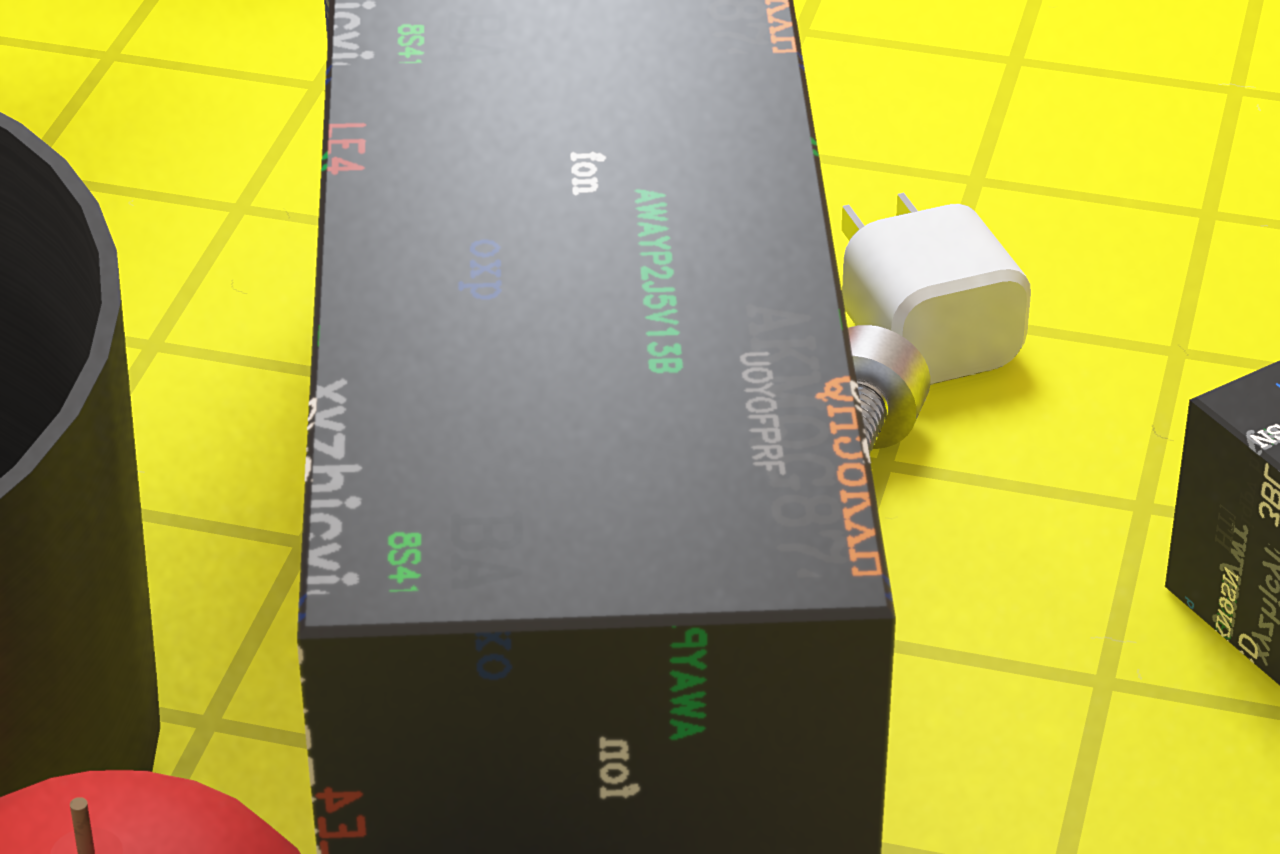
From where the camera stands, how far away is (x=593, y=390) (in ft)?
1.039

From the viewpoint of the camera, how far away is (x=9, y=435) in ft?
2.010

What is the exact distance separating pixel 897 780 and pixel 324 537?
287mm

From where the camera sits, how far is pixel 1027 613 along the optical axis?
1.987ft

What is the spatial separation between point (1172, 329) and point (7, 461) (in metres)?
0.241

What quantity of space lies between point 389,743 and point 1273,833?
0.975 ft

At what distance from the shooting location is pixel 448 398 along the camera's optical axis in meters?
0.316

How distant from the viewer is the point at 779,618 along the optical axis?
11.47 inches

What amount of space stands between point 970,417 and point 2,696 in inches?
8.94

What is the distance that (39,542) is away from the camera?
498mm

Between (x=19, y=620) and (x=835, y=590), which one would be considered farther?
(x=19, y=620)

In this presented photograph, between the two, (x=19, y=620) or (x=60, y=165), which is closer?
(x=19, y=620)

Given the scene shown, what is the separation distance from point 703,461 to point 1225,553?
11.78 inches

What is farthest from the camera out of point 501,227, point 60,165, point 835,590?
point 60,165

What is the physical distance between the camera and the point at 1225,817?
0.564 metres

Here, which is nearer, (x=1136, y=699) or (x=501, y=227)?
(x=501, y=227)

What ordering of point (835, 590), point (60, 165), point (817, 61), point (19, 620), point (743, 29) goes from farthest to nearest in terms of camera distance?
1. point (817, 61)
2. point (60, 165)
3. point (19, 620)
4. point (743, 29)
5. point (835, 590)

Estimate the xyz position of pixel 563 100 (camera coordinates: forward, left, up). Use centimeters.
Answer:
(35.7, 0.8, 3.6)

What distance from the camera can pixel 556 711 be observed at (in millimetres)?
297

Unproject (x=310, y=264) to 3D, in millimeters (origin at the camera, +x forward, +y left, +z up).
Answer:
(694, 71, 35)

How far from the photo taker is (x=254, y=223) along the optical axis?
2.317ft

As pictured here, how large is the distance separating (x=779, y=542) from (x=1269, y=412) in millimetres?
297

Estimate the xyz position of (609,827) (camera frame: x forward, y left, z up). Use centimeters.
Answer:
(30.6, 0.3, -3.8)
